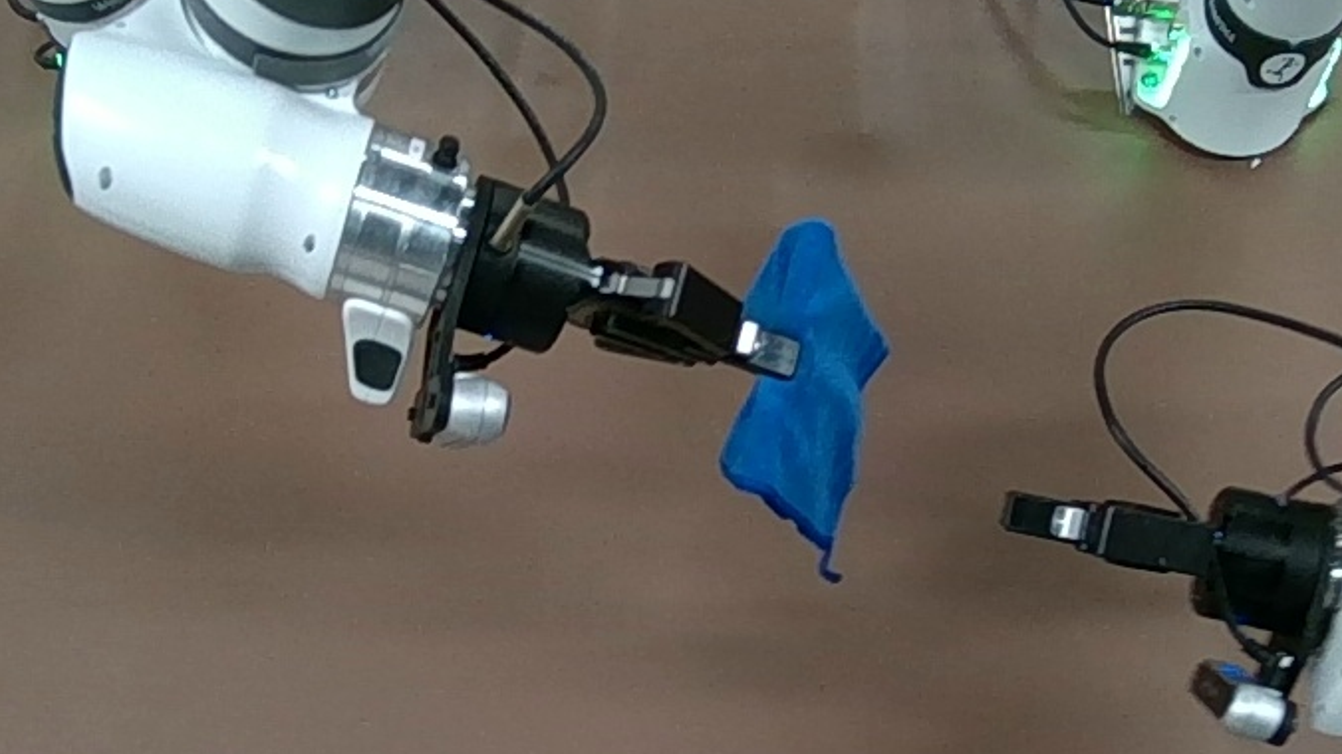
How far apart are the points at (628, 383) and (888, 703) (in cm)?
38.1
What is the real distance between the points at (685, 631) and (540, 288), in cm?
55.0
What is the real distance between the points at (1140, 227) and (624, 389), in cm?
52.8
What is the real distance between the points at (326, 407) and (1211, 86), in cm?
89.2
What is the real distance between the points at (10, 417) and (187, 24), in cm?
75.6
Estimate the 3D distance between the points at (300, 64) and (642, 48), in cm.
82.5
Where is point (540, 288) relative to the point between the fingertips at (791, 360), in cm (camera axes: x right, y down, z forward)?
-12.5, -2.1, -8.1
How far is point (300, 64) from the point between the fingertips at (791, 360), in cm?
28.0
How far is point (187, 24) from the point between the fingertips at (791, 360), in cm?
33.1
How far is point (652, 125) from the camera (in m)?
1.30
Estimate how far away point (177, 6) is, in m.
0.59
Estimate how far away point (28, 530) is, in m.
1.17
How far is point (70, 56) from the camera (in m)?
0.54
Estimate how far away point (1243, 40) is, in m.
1.17
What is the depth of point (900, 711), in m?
1.10
